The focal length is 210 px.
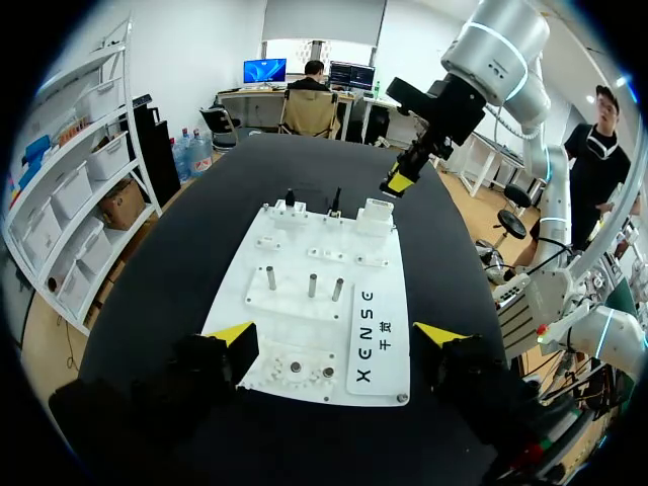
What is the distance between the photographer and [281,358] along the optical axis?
202mm

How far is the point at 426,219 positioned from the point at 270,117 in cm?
295.2

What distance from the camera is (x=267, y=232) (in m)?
0.34

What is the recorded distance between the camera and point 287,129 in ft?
5.86

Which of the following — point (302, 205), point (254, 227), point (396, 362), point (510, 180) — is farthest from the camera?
point (510, 180)

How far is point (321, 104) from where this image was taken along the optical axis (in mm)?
1575

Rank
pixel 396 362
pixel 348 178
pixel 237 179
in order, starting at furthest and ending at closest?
pixel 348 178 → pixel 237 179 → pixel 396 362

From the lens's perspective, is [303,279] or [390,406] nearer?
[390,406]

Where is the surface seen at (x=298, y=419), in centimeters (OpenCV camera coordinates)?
(-3.6, 17.5, 16.2)

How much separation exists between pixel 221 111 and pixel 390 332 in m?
1.21

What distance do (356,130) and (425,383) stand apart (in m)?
2.79

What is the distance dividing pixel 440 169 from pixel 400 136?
76.0 cm

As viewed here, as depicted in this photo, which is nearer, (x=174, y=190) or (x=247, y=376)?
(x=247, y=376)

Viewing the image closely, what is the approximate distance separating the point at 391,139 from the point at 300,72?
166.5cm

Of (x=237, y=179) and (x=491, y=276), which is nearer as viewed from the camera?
(x=237, y=179)

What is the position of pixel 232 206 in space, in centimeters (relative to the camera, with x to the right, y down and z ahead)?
(-20.1, -8.2, 38.5)

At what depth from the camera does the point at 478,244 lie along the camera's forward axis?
1.61m

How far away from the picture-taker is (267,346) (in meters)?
0.21

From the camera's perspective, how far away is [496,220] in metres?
2.03

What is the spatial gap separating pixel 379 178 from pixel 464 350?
0.53m

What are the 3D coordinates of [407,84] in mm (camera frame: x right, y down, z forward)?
(84, -185, 179)

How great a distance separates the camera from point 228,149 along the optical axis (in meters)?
1.06

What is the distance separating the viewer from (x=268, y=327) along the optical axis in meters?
0.23
